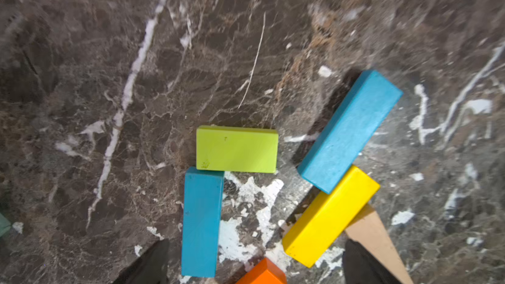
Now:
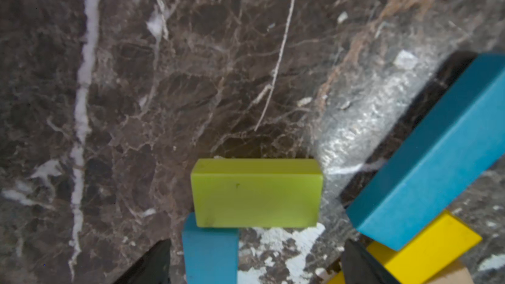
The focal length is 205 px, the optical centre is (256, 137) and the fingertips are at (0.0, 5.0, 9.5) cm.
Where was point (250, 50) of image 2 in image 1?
[238, 59]
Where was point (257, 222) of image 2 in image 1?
[237, 167]
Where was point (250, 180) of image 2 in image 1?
[234, 135]
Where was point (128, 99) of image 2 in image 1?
[160, 82]
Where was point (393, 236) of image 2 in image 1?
[324, 182]
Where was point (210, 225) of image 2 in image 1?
[205, 168]
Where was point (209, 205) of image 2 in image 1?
[206, 152]
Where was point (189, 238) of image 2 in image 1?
[190, 179]
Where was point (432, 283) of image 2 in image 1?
[355, 224]
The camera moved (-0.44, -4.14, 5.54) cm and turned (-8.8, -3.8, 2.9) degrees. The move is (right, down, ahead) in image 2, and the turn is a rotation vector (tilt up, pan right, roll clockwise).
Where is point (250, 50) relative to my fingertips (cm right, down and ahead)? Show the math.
Match in image 1: (238, 59)
Lens distortion: small, but non-square pixels can throw off triangulation
Estimated depth ≈ 8.4 cm
Right of the camera ≈ -0.2 cm
Down from the camera ≈ -3.3 cm
Offset = (right, down, depth) − fingertips = (-0.2, -3.3, 8.4) − (0.0, 5.0, 9.5) = (-0.2, -8.3, -1.1) cm
If I closed now, would that point be between the fingertips? no
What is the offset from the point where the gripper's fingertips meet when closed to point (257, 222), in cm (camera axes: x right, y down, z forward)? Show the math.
Match in image 1: (237, 167)
Lens distortion: small
Without the rotation = (237, 167) rotated by (8.8, 3.8, -2.9) degrees = (252, 136)
Parallax in y = 136 − 222 = -86 px
Pixels from centre = 136 − 137 = -1 px
Depth = (focal length × move down − pixels from centre × move ahead) ÷ parallax = (205 × (-4.14) − (-1) × 5.54) ÷ (-86) = (-848.7 − (-5.54)) ÷ (-86) = -843.16 ÷ (-86) = 9.8 cm
Right of the camera ≈ 0.1 cm
Down from the camera ≈ 3.8 cm
Offset = (right, down, depth) − fingertips = (0.1, 3.8, 9.8) − (0.0, 5.0, 9.5) = (0.1, -1.2, 0.3) cm
If I closed now, would that point be between the fingertips? maybe
